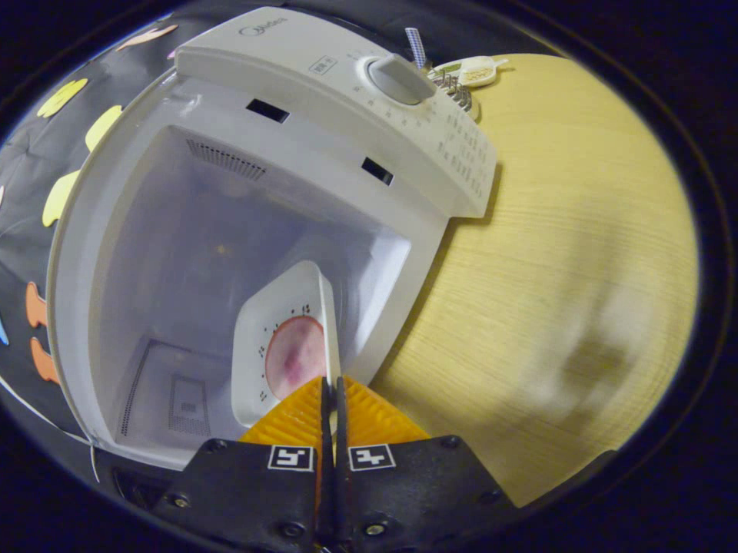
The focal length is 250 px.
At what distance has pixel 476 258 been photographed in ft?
0.609

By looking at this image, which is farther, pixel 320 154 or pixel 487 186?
pixel 487 186

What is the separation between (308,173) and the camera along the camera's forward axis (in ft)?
0.403

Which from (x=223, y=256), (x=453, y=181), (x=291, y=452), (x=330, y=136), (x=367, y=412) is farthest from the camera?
(x=223, y=256)

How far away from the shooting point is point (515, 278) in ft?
0.504

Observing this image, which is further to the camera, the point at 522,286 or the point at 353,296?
the point at 353,296

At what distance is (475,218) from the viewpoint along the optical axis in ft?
0.648

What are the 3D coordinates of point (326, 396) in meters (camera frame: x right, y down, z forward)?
(-0.020, 0.072, 0.114)

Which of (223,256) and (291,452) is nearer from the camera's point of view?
(291,452)

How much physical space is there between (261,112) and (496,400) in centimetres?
23.7

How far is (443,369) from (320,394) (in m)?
0.097

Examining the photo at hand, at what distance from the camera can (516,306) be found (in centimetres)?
14.5

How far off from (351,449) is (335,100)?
0.168m

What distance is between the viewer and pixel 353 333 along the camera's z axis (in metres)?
0.190

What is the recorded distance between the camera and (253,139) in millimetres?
99

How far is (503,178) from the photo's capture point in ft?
0.605

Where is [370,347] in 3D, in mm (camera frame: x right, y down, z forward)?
(2, 62, 185)

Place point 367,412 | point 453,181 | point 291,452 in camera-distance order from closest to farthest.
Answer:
point 291,452 < point 367,412 < point 453,181

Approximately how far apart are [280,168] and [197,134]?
0.053 meters

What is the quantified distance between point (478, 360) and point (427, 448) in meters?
0.103

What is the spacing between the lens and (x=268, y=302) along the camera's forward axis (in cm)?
22.2

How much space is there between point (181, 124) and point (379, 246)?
173mm

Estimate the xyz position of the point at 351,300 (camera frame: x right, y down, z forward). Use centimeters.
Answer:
(-1.4, 2.3, 20.6)
